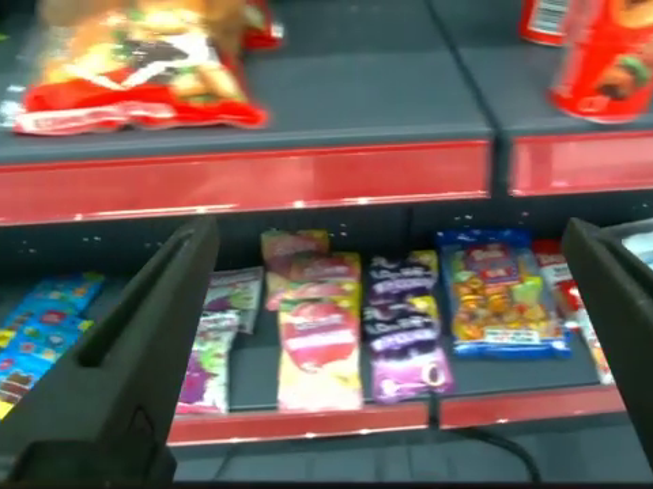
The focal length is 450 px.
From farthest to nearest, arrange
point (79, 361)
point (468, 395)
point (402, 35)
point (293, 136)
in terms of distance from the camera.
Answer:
point (468, 395) → point (402, 35) → point (293, 136) → point (79, 361)

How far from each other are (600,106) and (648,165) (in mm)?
54

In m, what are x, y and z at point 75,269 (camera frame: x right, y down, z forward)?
(-0.432, 0.044, 0.811)

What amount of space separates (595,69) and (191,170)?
0.272 m

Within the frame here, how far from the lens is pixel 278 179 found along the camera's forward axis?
310mm

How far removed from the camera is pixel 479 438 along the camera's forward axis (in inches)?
36.53

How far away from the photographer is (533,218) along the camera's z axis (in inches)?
29.86

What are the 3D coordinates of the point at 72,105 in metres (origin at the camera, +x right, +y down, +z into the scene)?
(-0.174, -0.096, 0.325)

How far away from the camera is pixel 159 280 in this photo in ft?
0.336

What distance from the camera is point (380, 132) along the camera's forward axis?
0.305m

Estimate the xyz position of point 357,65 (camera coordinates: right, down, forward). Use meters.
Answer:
(0.027, -0.153, 0.387)

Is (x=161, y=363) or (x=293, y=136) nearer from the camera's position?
(x=161, y=363)

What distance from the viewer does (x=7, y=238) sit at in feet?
2.544

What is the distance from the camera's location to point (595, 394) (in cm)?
59.0

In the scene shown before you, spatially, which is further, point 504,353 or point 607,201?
point 607,201

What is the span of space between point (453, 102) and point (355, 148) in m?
0.090

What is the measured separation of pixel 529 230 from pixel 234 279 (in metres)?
0.518

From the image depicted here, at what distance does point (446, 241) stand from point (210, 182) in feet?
1.680

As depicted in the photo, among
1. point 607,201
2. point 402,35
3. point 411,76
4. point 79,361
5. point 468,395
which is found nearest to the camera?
point 79,361

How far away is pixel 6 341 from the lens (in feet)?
2.268

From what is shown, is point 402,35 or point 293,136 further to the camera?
point 402,35

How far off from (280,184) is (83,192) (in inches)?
5.17

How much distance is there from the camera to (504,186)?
31.1cm
